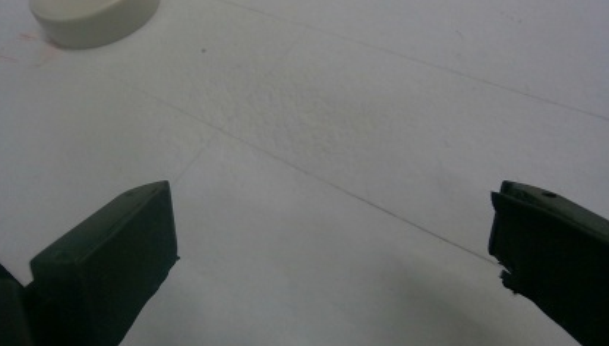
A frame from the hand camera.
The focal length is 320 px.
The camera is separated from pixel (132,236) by 0.070 m.
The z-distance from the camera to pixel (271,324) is 0.123 m.
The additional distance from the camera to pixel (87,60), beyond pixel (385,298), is 0.086 m.
